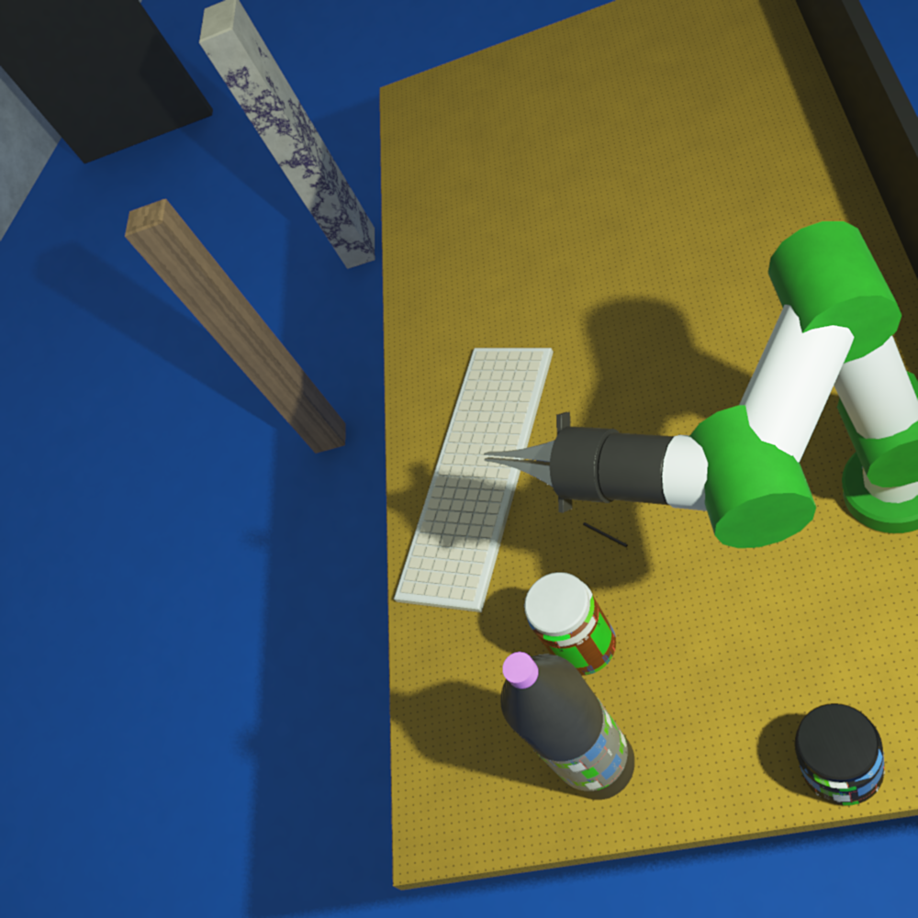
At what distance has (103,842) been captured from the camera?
2266 mm

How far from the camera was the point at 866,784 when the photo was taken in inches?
40.44

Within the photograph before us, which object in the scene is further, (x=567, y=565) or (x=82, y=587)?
(x=82, y=587)

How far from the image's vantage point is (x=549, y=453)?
1.028 metres

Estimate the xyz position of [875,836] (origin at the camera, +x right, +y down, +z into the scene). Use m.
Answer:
(0.709, 0.644, 1.730)

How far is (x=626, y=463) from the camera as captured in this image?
0.962m

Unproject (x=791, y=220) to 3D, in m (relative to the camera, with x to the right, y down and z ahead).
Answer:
(0.502, -0.359, 1.531)

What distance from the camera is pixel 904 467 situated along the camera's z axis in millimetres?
1113

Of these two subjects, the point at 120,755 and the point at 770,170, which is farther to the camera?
the point at 120,755

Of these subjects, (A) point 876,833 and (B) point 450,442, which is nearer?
(B) point 450,442

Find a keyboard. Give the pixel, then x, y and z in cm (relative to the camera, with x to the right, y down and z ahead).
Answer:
(472,484), at (1.9, 3.6, 146.2)

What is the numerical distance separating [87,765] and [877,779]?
75.49 inches

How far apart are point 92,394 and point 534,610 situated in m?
2.321

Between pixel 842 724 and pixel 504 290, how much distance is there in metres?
0.895

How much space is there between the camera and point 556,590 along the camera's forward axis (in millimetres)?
1185

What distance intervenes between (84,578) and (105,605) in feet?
0.416

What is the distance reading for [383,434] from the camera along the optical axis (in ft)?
8.564

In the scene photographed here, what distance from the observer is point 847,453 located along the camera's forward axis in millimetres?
1297
